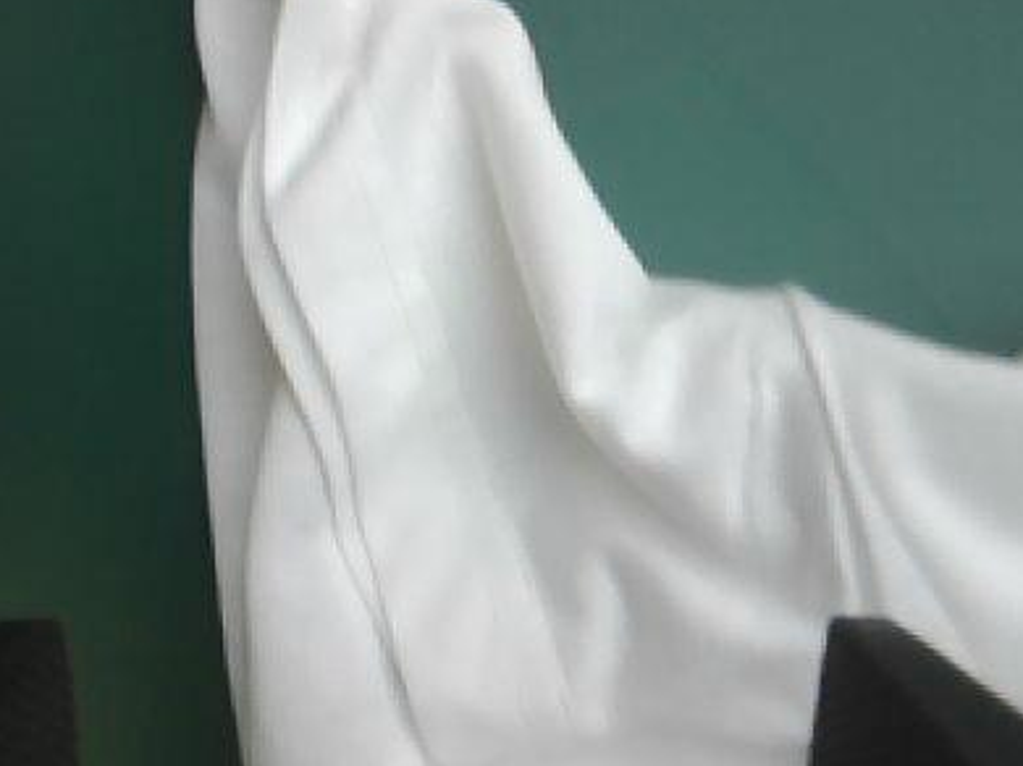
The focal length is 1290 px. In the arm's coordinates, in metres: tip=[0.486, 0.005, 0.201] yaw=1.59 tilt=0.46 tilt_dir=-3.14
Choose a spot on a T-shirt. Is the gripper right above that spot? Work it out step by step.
T-shirt: pixel (609, 515)
Going straight down, the gripper lands at: (445, 603)
Gap right in the image ≈ 0.030 m
Gap up in the image ≈ 0.015 m
Image right, in the arm's axes = (cos(yaw), sin(yaw)) = (cos(1.59), sin(1.59)) = (-0.019, 1.000)
Image up, in the arm's axes = (-sin(yaw), cos(yaw)) = (-1.000, -0.019)
Move = gap right · image right + gap up · image up = 0.030 · (-0.019, 1.000) + 0.015 · (-1.000, -0.019) = (-0.016, 0.030) m
Target = tip + move = (0.486, 0.005) + (-0.016, 0.030) = (0.470, 0.035) m
Length of the move = √((-0.016)² + 0.030²) = 0.034 m
Lined up (within 0.02 m)? 0.034 ≥ 0.02, so no
